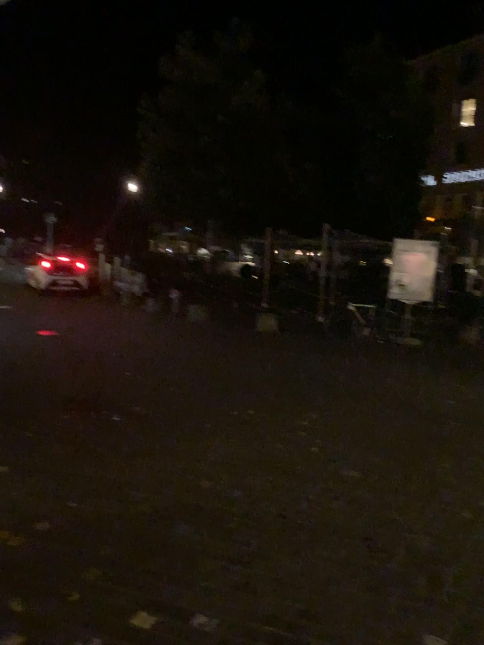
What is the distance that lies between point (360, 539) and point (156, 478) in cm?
154

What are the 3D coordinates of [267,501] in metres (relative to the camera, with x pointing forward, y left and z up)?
(3.64, -0.18, -1.26)

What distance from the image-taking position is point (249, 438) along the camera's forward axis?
16.4ft

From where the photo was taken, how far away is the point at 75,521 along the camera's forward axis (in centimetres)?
323

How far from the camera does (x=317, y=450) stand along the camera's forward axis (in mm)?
4680

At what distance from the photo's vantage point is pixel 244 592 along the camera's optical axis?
2617mm

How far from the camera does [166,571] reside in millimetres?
2742

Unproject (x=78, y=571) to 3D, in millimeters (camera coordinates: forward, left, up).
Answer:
(2703, 819, -1290)

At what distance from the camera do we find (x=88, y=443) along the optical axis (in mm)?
4621

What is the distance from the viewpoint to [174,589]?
2.60 metres

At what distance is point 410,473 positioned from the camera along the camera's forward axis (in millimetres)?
4227

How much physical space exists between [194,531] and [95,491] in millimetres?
874

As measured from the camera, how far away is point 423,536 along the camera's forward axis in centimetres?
324

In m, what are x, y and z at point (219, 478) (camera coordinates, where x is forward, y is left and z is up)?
(4.00, 0.16, -1.22)

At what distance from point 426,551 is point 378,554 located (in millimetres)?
297
